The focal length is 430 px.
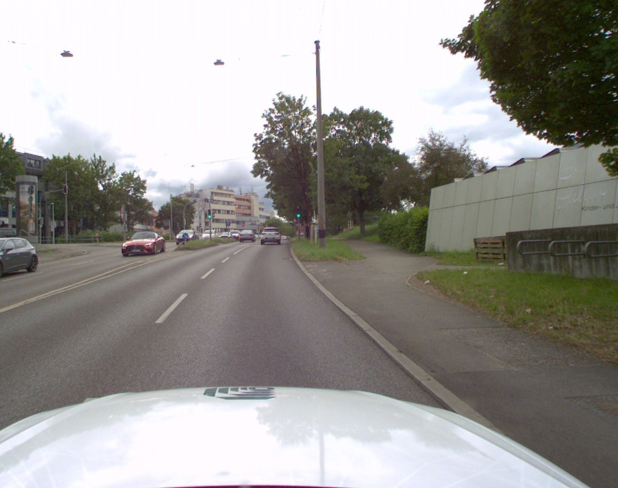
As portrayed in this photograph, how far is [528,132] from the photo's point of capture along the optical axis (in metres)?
6.74

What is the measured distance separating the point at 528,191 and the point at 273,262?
959cm

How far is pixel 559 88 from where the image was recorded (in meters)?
5.27

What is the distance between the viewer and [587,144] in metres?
6.70

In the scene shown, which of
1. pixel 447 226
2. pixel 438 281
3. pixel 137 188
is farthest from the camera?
pixel 137 188

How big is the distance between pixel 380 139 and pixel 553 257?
109ft

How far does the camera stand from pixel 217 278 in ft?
41.4

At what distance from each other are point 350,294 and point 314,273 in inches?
175

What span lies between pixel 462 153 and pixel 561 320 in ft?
78.7

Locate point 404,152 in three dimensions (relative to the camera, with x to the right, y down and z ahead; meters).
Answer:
(8.77, -8.86, 44.01)

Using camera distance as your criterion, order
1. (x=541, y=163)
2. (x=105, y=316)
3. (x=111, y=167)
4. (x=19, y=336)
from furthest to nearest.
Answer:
(x=111, y=167) > (x=541, y=163) > (x=105, y=316) > (x=19, y=336)

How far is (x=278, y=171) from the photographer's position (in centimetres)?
3208

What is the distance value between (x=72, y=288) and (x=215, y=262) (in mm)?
8243

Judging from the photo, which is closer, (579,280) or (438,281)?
(579,280)

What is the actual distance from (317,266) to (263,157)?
844 inches

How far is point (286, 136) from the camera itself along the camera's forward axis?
99.3 feet

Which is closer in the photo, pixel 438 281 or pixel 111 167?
pixel 438 281

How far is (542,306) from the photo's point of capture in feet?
25.1

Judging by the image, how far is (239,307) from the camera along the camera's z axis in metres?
8.11

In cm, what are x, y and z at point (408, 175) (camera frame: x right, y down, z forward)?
(666, -479, 3212)

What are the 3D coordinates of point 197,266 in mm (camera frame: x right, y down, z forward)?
(-4471, 849, 16455)

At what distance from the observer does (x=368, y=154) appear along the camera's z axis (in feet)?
137

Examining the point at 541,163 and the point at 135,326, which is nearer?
the point at 135,326
